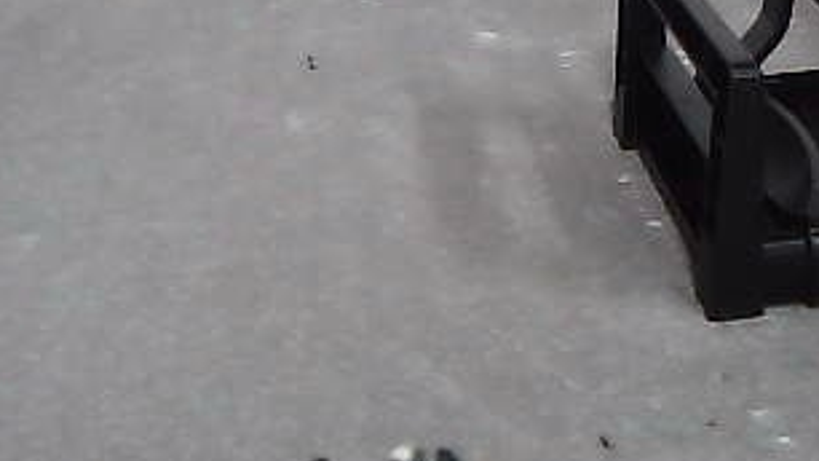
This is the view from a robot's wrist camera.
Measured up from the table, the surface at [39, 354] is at 0.0 cm.
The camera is 21.1 cm above the table.
